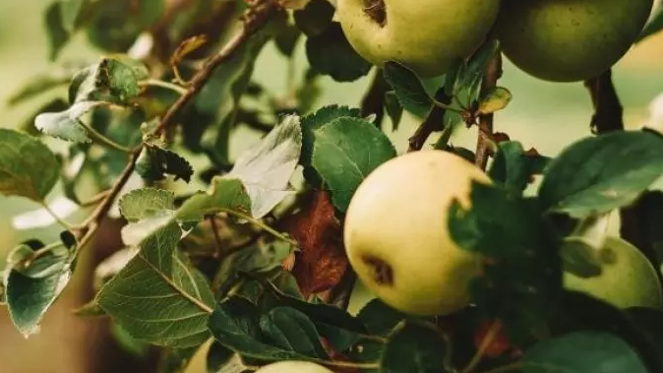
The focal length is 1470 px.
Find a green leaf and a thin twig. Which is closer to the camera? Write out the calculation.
Green leaf: at (512, 259), depth ≈ 54.7 cm
Thin twig: at (177, 108), depth ≈ 74.2 cm
Compare the depths: 54.7 < 74.2
Answer: green leaf
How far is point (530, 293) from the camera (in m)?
0.550
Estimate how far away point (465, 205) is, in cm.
55.9
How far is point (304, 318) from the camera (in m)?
0.624
